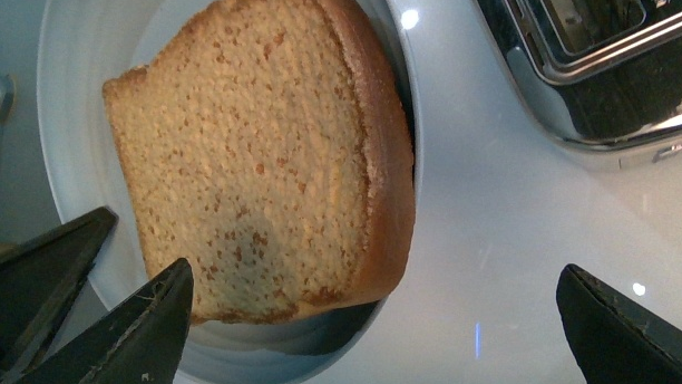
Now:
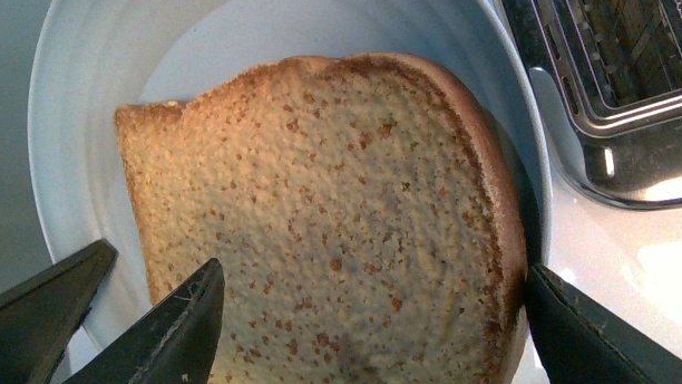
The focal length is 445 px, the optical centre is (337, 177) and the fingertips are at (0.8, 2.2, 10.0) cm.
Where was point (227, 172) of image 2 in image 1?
[181, 113]
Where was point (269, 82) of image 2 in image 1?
[202, 26]
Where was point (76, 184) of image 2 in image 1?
[82, 159]
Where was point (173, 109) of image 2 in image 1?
[140, 71]
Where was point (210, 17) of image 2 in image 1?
out of view
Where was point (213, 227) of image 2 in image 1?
[176, 164]
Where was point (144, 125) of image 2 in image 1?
[122, 91]
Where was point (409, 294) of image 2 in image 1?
[308, 174]
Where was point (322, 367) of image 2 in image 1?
[259, 265]
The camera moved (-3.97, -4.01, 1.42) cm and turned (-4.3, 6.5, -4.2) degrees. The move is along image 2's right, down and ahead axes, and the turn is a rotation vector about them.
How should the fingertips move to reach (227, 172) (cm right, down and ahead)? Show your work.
Match in image 1: (181, 113)
Lens distortion: small
Without the rotation = (181, 113) rotated by (4.3, -6.5, 4.2) degrees = (126, 61)
Shift in y = 61 − 172 = -111 px
Pixels from centre = 61 − 177 = -116 px
Depth = (focal length × move down − pixels from centre × move ahead) / shift = (445 × (-4.01) − (-116) × 1.42) / (-111) = (-1784.45 − (-164.72)) / (-111) = -1619.73 / (-111) = 14.6 cm
Right of the camera = (x − centre x) × depth / focal length = (227 − 337) × 14.6 / 445 = -3.6 cm
Down from the camera = (y − centre y) × depth / focal length = (172 − 177) × 14.6 / 445 = -0.2 cm
From the fingertips = (right, down, depth) − fingertips = (-3.6, -0.2, 14.6) − (0.8, 2.2, 10.0) = (-4.4, -2.4, 4.6) cm
Between the fingers? no
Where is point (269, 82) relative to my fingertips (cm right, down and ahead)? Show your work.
Match in image 1: (202, 26)
Lens distortion: small
Without the rotation = (202, 26) rotated by (4.3, -6.5, 4.2) degrees = (153, -32)
Shift in x = 153 − 269 = -116 px
Pixels from centre = 153 − 337 = -184 px
Depth = (focal length × move right − pixels from centre × move ahead) / shift = (445 × (-3.97) − (-184) × 1.42) / (-116) = (-1766.65 − (-261.28)) / (-116) = -1505.37 / (-116) = 13.0 cm
Right of the camera = (x − centre x) × depth / focal length = (269 − 337) × 13.0 / 445 = -2.0 cm
Down from the camera = (y − centre y) × depth / focal length = (82 − 177) × 13.0 / 445 = -2.8 cm
From the fingertips = (right, down, depth) − fingertips = (-2.0, -2.8, 13.0) − (0.8, 2.2, 10.0) = (-2.8, -5.0, 3.0) cm
Between the fingers? no
